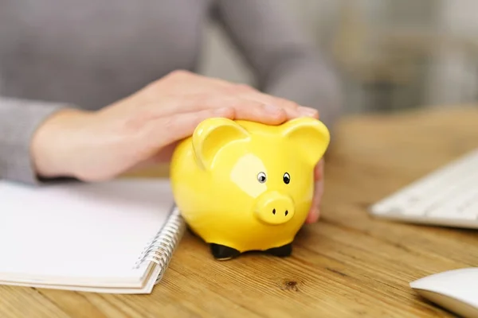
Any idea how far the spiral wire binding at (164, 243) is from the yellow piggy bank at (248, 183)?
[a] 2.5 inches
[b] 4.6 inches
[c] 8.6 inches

[a]

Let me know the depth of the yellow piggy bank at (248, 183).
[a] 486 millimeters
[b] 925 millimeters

[a]

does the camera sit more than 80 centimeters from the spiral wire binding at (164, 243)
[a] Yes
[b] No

[b]

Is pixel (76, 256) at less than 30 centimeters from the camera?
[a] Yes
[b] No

[b]

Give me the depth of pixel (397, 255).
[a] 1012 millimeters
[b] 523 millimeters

[b]

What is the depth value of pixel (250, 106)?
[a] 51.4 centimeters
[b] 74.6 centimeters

[a]

